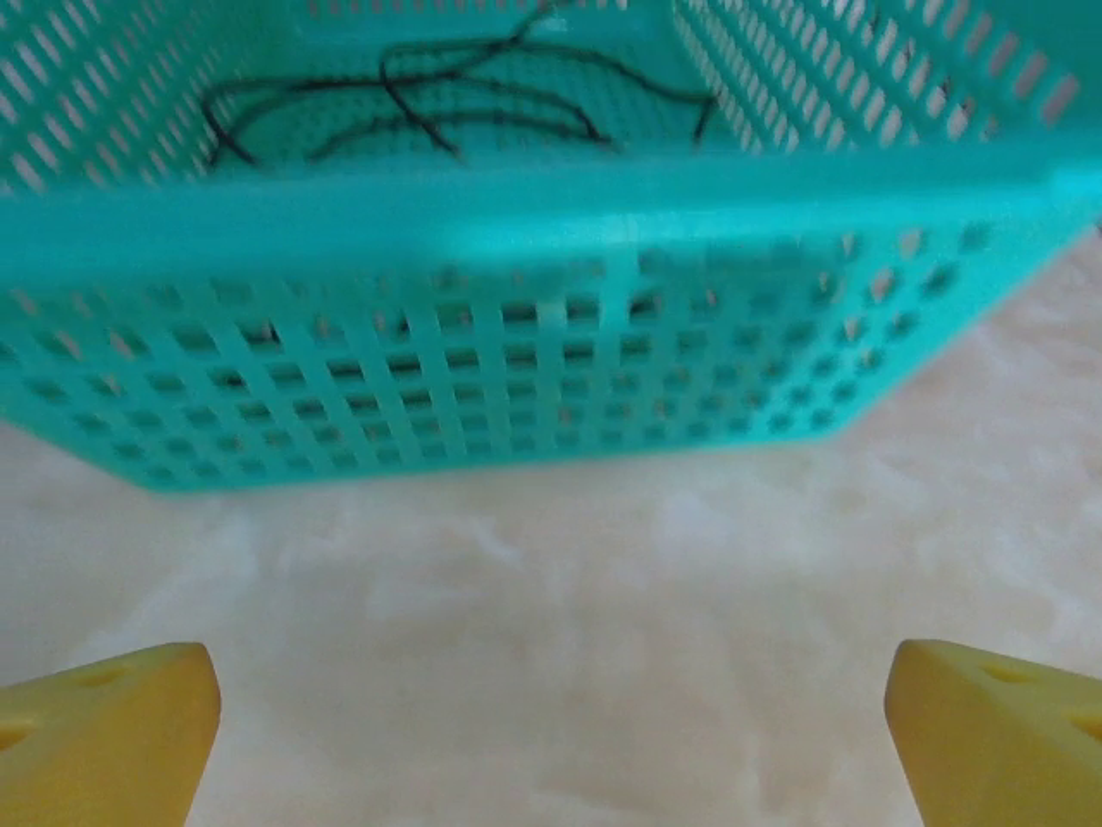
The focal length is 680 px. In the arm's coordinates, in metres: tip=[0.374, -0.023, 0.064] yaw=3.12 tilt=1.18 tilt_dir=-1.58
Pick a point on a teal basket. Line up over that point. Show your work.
Teal basket: at (384, 309)
Spot straight below the gripper: (559, 782)
Offset right in the image ≈ -0.026 m
Offset up in the image ≈ 0.048 m
Image right, in the arm's axes = (cos(yaw), sin(yaw)) = (cos(3.12), sin(3.12)) = (-1.000, 0.022)
Image up, in the arm's axes = (-sin(yaw), cos(yaw)) = (-0.022, -1.000)
Move = offset right · image right + offset up · image up = -0.026 · (-1.000, 0.022) + 0.048 · (-0.022, -1.000) = (0.025, -0.049) m
New position = tip + move = (0.374, -0.023) + (0.025, -0.049) = (0.399, -0.072) m
Length of the move = √(0.025² + (-0.049)²) = 0.055 m
Lined up to begin with (within 0.02 m)? 0.055 ≥ 0.02, so no
